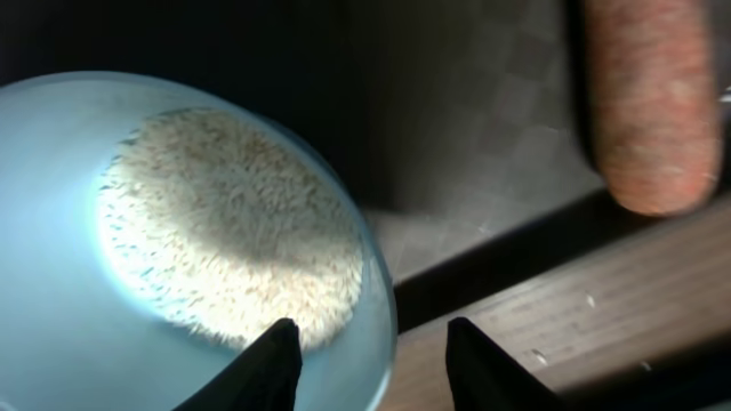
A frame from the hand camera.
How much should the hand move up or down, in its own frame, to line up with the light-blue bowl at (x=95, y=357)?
2.3 centimetres down

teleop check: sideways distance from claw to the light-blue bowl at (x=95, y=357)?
8.7 centimetres left

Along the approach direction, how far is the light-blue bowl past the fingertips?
1.3 centimetres

